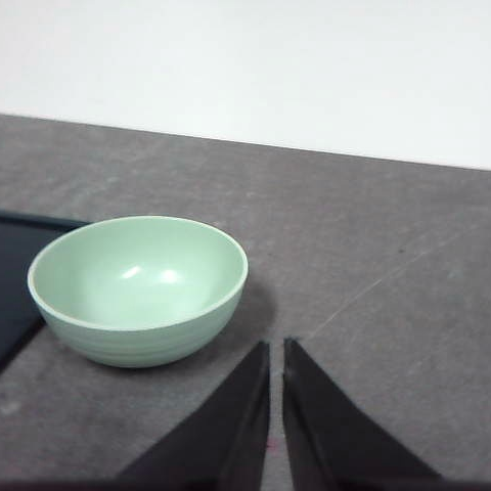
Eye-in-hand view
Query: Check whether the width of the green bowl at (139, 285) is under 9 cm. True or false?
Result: False
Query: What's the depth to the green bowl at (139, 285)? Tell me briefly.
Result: In camera coordinates, the green bowl at (139, 285) has a depth of 36.7 cm.
